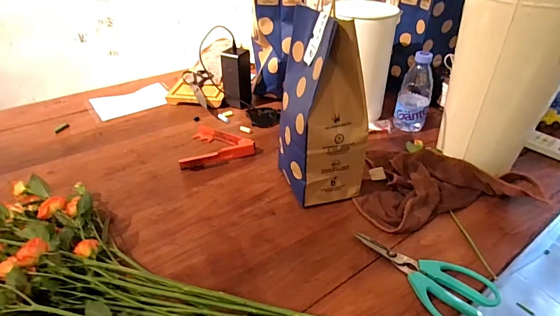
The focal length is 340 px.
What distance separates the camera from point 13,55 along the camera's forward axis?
115.1 cm

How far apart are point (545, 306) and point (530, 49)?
1.193m

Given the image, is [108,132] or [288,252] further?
[108,132]

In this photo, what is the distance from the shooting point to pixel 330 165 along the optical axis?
1.673ft

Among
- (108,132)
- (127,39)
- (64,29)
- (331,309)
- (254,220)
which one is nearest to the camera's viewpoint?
(331,309)

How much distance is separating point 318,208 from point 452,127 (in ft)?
0.950

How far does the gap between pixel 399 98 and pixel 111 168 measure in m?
0.580

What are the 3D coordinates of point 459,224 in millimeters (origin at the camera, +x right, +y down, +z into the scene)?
(269, 99, 516)

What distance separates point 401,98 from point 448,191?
0.244 m

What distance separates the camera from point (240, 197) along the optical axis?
56.5cm

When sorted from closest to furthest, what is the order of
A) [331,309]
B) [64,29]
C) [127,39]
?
[331,309]
[64,29]
[127,39]

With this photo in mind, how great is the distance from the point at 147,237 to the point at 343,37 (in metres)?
0.381

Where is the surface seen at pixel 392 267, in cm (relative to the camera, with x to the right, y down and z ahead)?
(14.7, 14.3, 45.3)

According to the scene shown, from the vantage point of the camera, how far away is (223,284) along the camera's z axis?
42.7 centimetres

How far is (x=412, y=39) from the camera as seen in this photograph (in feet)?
2.641

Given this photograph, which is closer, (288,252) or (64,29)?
(288,252)

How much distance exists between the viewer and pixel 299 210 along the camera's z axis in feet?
1.760

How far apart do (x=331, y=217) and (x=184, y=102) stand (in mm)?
475

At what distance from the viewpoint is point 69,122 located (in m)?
0.731

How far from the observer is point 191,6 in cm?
138.4

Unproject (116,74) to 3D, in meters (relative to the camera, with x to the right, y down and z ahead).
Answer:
(-0.644, -0.327, 1.361)

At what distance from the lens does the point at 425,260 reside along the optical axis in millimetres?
450

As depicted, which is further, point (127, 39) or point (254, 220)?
point (127, 39)
